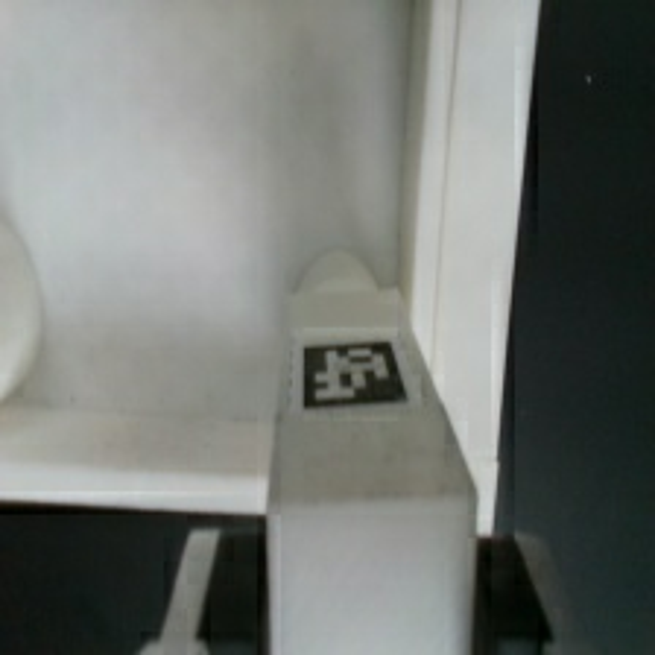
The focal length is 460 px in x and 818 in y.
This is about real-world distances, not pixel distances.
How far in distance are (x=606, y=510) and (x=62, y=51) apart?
0.205 metres

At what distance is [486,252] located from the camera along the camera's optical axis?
0.413 feet

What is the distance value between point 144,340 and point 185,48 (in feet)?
0.183

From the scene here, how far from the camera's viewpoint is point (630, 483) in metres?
0.169

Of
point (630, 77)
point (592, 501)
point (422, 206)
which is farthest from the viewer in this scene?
point (592, 501)

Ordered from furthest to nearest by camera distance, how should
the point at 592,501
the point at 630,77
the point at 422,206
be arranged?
1. the point at 592,501
2. the point at 630,77
3. the point at 422,206

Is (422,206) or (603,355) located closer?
(422,206)

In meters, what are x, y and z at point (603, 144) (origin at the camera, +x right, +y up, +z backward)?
(0.089, 0.033, -0.152)

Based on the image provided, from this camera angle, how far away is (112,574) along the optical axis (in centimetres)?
17.0

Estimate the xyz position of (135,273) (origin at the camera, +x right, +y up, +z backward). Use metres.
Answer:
(-0.065, 0.009, -0.153)

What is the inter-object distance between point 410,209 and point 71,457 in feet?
0.378

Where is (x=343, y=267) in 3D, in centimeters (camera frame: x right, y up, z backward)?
(0.4, 1.0, -15.2)

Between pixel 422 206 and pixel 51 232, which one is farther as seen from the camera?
pixel 51 232

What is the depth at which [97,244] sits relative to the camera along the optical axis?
152mm

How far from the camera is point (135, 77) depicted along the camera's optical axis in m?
0.145

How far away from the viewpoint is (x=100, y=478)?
0.471 feet

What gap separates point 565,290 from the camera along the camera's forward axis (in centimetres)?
15.9

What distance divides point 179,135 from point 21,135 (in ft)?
0.163

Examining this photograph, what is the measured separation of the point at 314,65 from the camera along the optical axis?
14.5cm

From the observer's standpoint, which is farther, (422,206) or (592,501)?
(592,501)

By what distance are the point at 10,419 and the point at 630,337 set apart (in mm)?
214

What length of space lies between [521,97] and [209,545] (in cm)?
9.7

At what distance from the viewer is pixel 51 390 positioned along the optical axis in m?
0.158
